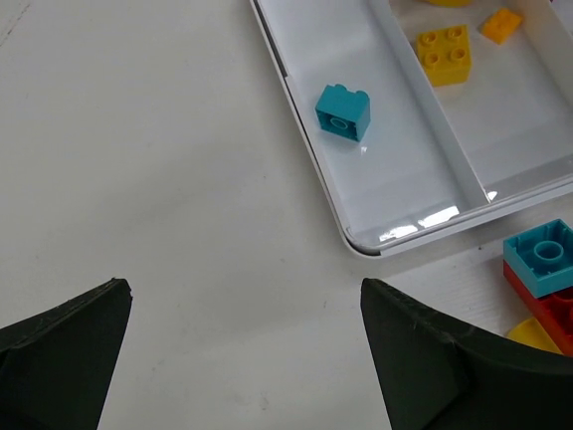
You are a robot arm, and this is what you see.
the big yellow lego at (444, 52) grip opening: 3.2 cm.
distance camera to the smaller yellow brick at (500, 25): 25.7 cm.
